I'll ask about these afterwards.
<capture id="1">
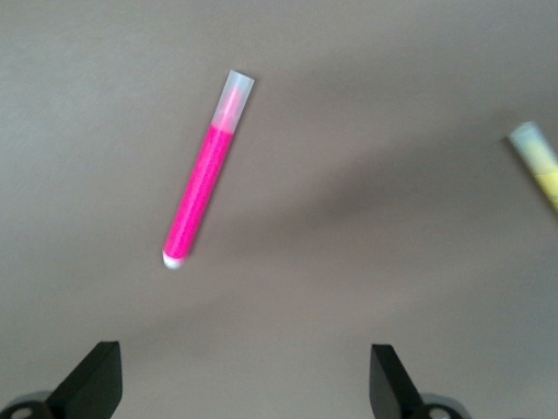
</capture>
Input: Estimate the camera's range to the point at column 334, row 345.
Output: Approx. 12.6 in
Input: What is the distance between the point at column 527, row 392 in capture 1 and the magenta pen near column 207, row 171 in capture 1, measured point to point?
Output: Approx. 12.3 in
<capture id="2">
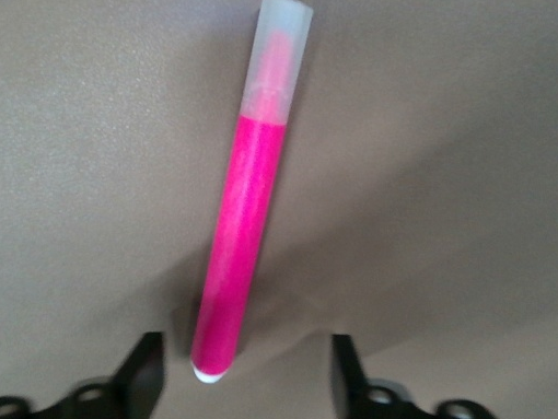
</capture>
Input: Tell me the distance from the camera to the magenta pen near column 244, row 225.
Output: Approx. 5.5 in
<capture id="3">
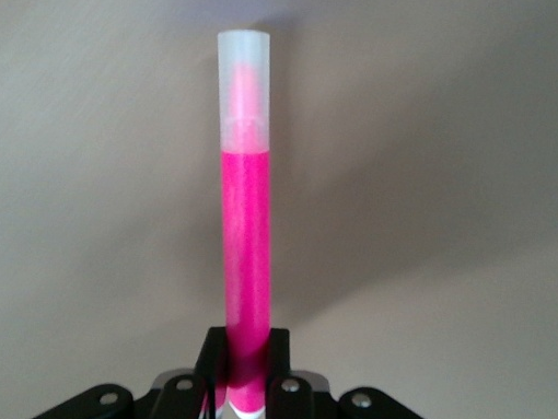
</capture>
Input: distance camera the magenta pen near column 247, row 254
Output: Approx. 5.2 in
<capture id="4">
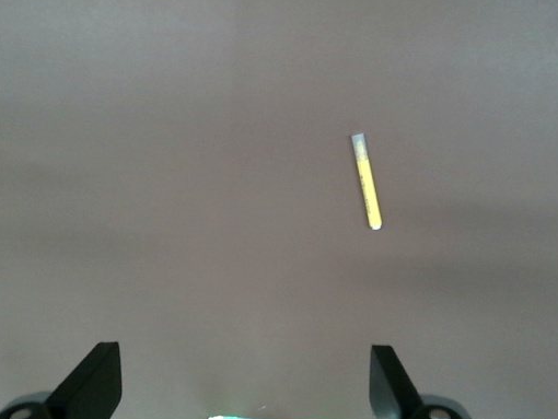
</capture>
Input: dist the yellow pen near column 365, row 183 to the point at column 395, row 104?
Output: Approx. 4.3 in
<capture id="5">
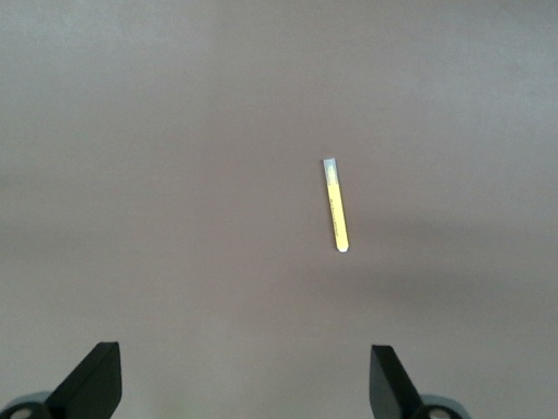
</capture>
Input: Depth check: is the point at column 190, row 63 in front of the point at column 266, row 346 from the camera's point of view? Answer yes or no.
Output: Yes
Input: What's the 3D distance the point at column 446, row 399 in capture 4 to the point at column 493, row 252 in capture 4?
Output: Approx. 9.6 in
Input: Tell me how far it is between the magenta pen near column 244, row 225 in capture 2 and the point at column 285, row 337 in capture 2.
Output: Approx. 2.0 in
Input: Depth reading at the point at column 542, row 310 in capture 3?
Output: Approx. 7.5 in
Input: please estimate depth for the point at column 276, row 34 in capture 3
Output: Approx. 5.6 in
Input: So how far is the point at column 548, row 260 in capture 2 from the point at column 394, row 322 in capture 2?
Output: Approx. 2.4 in
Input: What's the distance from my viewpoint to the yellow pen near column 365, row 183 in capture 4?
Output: Approx. 22.4 in
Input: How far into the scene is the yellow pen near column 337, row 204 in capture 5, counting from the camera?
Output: Approx. 23.0 in
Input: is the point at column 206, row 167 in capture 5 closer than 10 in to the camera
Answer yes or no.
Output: No
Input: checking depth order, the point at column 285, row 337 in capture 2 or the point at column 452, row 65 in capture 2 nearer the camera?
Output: The point at column 452, row 65 in capture 2
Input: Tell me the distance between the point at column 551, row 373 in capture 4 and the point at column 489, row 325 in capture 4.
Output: Approx. 5.0 in
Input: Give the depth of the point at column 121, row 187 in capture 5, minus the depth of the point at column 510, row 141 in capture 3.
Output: 16.2 in
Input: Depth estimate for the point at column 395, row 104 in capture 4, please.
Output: Approx. 21.4 in
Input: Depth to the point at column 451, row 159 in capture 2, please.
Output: Approx. 5.7 in
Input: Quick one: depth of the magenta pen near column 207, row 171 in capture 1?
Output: Approx. 10.6 in
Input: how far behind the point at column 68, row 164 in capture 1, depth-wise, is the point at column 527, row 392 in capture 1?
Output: Approx. 3.0 in
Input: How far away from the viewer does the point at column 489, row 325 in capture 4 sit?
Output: Approx. 24.2 in
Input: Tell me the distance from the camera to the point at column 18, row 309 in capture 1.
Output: Approx. 11.6 in
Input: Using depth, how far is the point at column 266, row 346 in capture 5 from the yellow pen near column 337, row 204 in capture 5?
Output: Approx. 9.4 in
